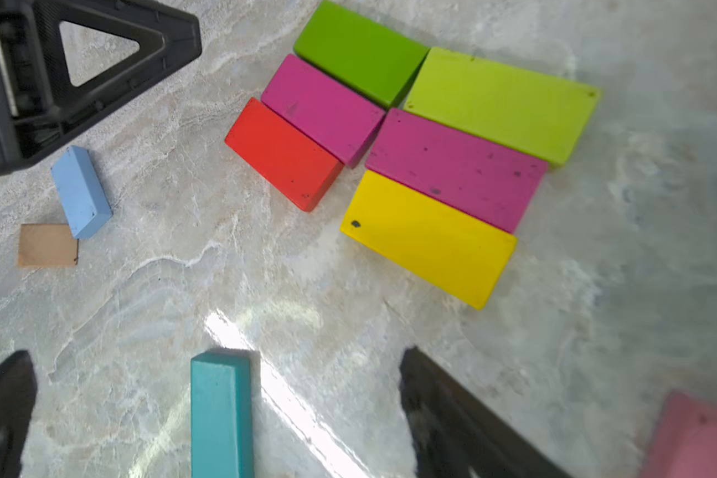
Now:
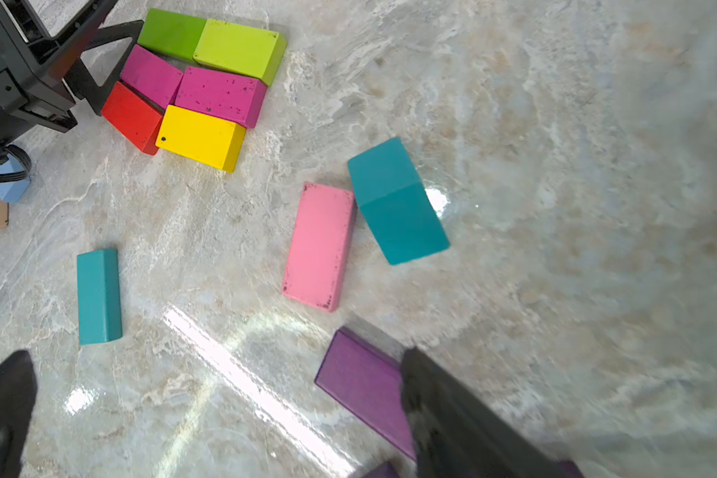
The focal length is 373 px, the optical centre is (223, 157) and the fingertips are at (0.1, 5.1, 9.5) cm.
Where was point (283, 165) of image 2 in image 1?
[600, 331]
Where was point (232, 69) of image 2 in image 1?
[488, 136]
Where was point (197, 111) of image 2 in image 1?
[417, 189]
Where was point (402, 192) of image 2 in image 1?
out of view
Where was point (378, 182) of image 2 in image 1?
out of view
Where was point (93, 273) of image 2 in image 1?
[219, 397]
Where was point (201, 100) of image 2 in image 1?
[420, 172]
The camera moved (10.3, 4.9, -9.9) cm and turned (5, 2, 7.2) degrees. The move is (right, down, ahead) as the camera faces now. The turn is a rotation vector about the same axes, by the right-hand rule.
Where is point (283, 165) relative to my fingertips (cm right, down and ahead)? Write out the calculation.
In image 1: (600, 331)
Lens distortion: small
With the camera's turn undone = (600, 331) rotated by (-5, -2, -7.2) degrees = (609, 316)
Parallax in x = 609 - 283 = 326 px
Pixels from centre = 609 - 223 = 386 px
Depth = (focal length · move right - pixels from centre · move ahead) / parallax = (373 · 10.3 - 386 · (-9.9)) / 326 = (3841.9 - (-3821.4)) / 326 = 7663.3 / 326 = 23.5 cm
Right of the camera = (x - centre x) · depth / focal length = (283 - 223) · 23.5 / 373 = 3.8 cm
Down from the camera = (y - centre y) · depth / focal length = (165 - 157) · 23.5 / 373 = 0.5 cm
Offset = (right, down, depth) - fingertips = (3.8, 0.5, 23.5) - (0.1, 5.1, 9.5) = (3.7, -4.6, 14.0) cm
Between the fingers? no
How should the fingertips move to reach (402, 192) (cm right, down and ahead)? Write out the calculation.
In image 1: out of view, so can't triangulate
Depth by eye ≈ 17.4 cm
Right of the camera = (x - centre x) · depth / focal length = (402 - 223) · 17.4 / 373 = 8.4 cm
Down from the camera = (y - centre y) · depth / focal length = (192 - 157) · 17.4 / 373 = 1.6 cm
Offset = (right, down, depth) - fingertips = (8.4, 1.6, 17.4) - (0.1, 5.1, 9.5) = (8.3, -3.5, 7.9) cm
Between the fingers? no
